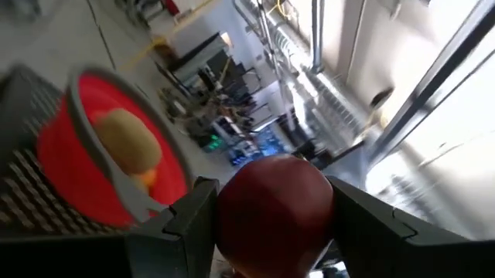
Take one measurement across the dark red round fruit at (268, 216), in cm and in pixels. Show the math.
Physical span ≈ 3.9 cm
Edges: (216, 216), (332, 216)
Apparent span = 332 − 216 = 116 px
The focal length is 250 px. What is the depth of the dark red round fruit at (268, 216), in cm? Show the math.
Distance from the camera = focal length × physical span / apparent span = 250 × 3.9 / 116 = 8.4 cm
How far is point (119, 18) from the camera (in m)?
5.08
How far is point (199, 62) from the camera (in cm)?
534.8
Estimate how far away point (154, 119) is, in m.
0.37
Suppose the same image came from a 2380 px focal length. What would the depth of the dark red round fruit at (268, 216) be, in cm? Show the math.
Distance from the camera = focal length × physical span / apparent span = 2380 × 3.9 / 116 = 80.0 cm
